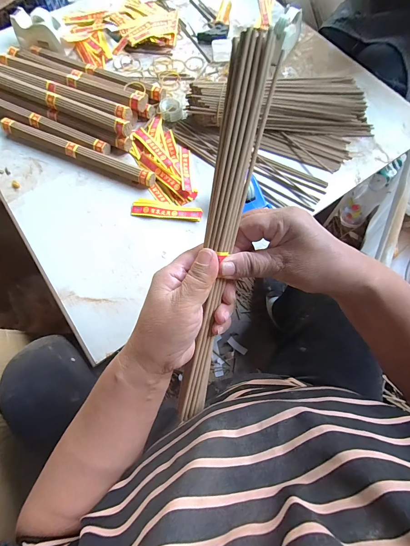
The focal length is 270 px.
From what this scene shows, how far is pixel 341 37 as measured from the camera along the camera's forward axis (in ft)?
2.130

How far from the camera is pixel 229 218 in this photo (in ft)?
0.697

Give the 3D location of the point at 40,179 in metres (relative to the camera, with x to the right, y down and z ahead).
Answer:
(-0.303, -0.173, 0.490)

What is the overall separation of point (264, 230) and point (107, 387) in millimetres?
179

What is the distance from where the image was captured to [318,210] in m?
0.471

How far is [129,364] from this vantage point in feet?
0.697

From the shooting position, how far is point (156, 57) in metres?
0.597

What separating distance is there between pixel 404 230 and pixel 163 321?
1037 mm

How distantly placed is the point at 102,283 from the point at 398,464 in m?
0.398

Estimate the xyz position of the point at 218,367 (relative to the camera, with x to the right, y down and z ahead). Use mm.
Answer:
(41, 281, 788)

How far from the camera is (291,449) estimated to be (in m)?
0.189

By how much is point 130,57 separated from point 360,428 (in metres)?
0.770

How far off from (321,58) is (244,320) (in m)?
0.694

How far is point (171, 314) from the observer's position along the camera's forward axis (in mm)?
201

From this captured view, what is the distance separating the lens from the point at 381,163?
51.4 centimetres

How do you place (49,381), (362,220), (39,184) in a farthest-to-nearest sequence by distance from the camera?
(362,220) → (39,184) → (49,381)

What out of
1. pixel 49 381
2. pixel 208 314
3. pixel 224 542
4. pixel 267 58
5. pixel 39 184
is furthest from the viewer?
pixel 39 184

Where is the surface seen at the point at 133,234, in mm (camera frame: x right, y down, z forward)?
(-122, -66, 454)

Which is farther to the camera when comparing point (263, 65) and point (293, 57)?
point (293, 57)

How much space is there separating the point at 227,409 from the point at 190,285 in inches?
4.42

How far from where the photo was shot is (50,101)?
49.8 centimetres

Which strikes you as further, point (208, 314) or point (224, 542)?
point (208, 314)

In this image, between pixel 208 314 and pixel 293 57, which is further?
pixel 293 57
